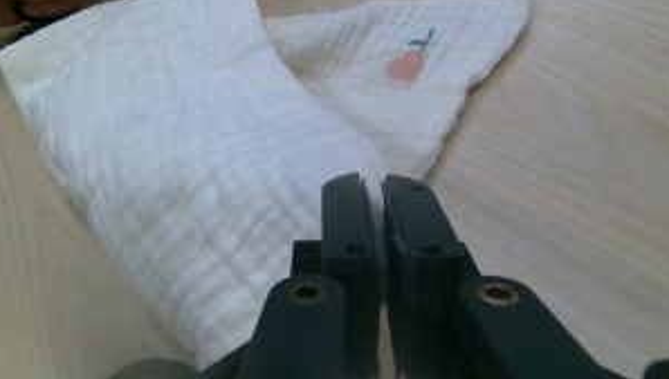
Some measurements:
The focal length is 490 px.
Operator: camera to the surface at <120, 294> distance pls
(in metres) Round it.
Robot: About 0.18 metres.
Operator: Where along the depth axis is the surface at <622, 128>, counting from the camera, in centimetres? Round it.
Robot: Maybe 16 centimetres.
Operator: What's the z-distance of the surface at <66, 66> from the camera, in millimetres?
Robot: Close to 234 millimetres.
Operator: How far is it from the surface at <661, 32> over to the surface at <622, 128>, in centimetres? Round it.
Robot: Around 5 centimetres, point to point.
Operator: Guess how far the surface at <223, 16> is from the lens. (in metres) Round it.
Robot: The camera is 0.23 metres from the surface at <223, 16>.
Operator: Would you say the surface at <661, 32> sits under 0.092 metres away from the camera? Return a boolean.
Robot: False
